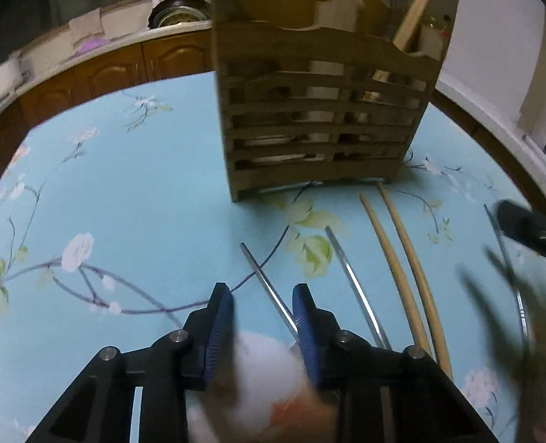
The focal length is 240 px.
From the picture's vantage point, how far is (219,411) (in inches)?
4.23

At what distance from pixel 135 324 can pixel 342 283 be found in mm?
144

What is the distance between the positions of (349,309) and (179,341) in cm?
11.2

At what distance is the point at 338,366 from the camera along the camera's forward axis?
74mm

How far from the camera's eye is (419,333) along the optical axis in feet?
0.452

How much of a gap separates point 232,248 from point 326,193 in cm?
9.7

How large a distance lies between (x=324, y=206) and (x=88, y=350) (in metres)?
0.216

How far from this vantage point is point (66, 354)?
11.2 centimetres

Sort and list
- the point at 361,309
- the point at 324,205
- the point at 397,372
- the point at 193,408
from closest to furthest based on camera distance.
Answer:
the point at 397,372
the point at 193,408
the point at 361,309
the point at 324,205

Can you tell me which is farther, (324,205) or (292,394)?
(324,205)

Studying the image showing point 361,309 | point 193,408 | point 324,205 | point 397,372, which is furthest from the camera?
point 324,205

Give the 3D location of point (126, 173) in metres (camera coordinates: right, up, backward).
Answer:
(-0.156, 0.053, -0.231)

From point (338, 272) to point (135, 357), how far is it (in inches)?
5.43

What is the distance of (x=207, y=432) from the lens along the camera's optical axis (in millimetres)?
98

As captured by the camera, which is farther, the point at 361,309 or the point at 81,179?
the point at 81,179

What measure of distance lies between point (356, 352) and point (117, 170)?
277mm

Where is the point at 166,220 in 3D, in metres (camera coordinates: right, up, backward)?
(-0.089, 0.001, -0.195)

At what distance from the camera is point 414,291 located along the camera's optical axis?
0.160 metres

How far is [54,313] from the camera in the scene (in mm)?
129

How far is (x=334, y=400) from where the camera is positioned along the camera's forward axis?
0.115 meters

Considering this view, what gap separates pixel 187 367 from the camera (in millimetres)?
72

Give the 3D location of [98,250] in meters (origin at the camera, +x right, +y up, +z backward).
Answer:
(-0.145, -0.023, -0.171)

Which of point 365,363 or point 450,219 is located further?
point 450,219
